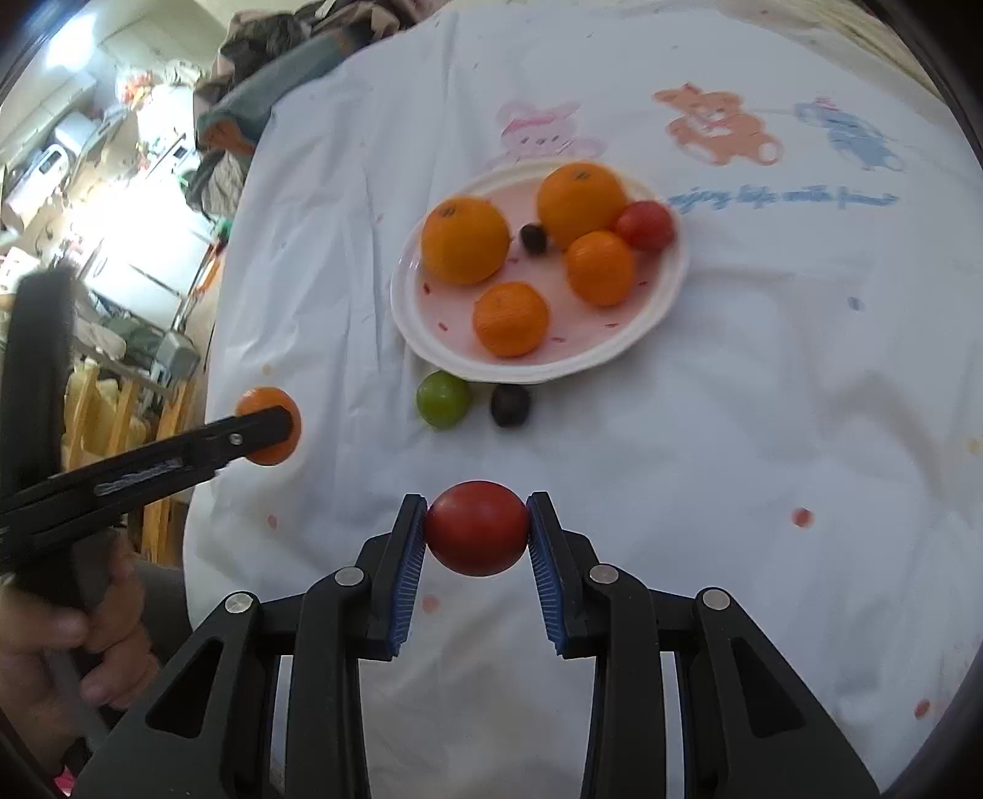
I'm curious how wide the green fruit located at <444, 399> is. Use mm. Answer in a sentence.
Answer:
A grasp on the green fruit located at <444, 399> requires a jaw opening of about 33mm.
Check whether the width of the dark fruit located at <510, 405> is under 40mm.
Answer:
yes
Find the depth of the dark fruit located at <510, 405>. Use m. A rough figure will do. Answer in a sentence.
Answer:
The camera sees the dark fruit located at <510, 405> at a depth of 0.20m.
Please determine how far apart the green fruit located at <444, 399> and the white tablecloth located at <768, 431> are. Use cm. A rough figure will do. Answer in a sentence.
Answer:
Taking depth into account, the green fruit located at <444, 399> and the white tablecloth located at <768, 431> are 18cm apart.
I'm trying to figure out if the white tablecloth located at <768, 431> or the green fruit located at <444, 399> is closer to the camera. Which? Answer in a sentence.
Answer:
Out of the white tablecloth located at <768, 431> and the green fruit located at <444, 399>, closest to the camera is the white tablecloth.
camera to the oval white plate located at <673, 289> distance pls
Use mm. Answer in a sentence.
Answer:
From the lens, the oval white plate located at <673, 289> is about 175mm away.
